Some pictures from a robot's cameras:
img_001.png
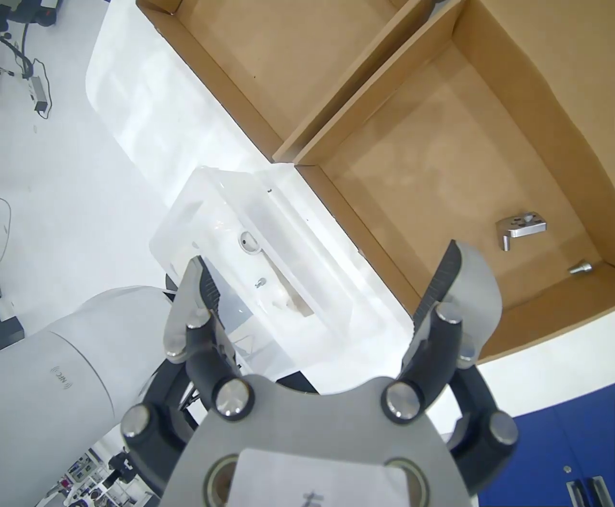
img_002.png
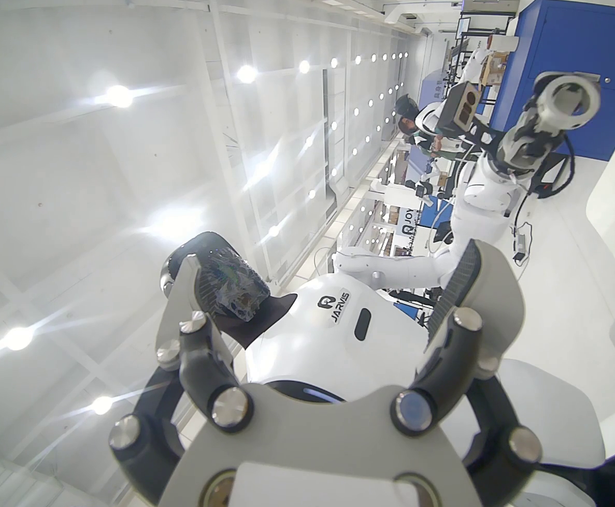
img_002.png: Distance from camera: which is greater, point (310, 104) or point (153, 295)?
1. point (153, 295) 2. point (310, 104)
2. point (310, 104)
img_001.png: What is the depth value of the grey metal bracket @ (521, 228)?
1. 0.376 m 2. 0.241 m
2. 0.241 m
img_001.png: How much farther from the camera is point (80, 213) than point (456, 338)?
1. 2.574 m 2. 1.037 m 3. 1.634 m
3. 1.634 m
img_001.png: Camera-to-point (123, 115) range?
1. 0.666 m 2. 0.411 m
2. 0.411 m
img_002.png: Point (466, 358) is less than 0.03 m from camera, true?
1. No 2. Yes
1. No
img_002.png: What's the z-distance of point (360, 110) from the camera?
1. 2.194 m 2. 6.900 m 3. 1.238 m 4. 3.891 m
2. 6.900 m
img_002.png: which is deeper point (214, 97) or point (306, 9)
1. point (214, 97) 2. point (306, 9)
2. point (306, 9)
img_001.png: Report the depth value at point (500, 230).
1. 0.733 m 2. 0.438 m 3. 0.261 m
3. 0.261 m
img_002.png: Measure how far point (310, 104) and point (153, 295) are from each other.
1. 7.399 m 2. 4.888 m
2. 4.888 m
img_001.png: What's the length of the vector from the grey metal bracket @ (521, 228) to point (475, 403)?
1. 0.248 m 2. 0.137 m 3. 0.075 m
1. 0.248 m
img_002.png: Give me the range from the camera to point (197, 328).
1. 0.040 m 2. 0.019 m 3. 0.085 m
3. 0.085 m
